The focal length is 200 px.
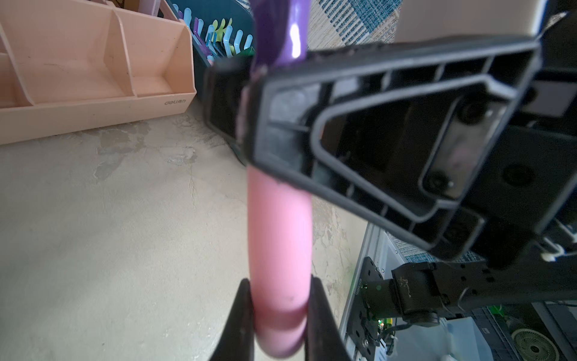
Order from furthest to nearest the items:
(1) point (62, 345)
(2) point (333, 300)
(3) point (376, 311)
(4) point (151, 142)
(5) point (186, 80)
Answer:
(3) point (376, 311)
(2) point (333, 300)
(5) point (186, 80)
(4) point (151, 142)
(1) point (62, 345)

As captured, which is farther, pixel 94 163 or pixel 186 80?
pixel 186 80

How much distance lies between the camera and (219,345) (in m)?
0.060

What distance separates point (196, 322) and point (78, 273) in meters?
0.114

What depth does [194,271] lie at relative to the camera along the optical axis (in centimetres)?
23.1

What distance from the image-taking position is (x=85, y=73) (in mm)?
212

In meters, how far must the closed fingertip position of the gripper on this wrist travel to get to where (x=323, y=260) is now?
0.316

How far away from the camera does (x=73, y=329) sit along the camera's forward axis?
15.8 cm

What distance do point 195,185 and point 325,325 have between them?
0.246 metres

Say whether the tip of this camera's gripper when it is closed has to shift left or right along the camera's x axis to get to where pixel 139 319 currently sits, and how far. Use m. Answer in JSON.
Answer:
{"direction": "left", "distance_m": 0.128}

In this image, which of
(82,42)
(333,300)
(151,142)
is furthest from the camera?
(333,300)

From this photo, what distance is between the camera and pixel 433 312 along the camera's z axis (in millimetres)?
332

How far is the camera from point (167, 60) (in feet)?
0.885

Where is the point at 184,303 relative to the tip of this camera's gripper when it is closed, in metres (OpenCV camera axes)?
(-0.100, 0.075, 0.117)

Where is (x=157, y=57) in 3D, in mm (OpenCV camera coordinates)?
(-152, -138, 251)

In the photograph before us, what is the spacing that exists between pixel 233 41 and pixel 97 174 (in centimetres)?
39.9

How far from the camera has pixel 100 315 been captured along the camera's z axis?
0.170 metres

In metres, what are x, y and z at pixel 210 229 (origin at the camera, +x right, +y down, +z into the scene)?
(-0.090, 0.065, 0.262)

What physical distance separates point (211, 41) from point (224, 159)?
267 millimetres

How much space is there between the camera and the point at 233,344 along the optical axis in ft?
0.198

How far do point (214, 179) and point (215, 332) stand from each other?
6.88 inches

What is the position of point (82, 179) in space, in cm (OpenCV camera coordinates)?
(-19.2, 0.3, 19.6)

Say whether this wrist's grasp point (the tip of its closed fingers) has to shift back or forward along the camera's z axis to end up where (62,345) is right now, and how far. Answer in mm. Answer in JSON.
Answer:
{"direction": "forward", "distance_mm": 56}

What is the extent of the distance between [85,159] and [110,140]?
34 millimetres

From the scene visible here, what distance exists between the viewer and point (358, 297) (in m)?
0.401

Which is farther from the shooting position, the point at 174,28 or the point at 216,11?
the point at 216,11

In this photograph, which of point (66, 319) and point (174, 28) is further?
point (174, 28)
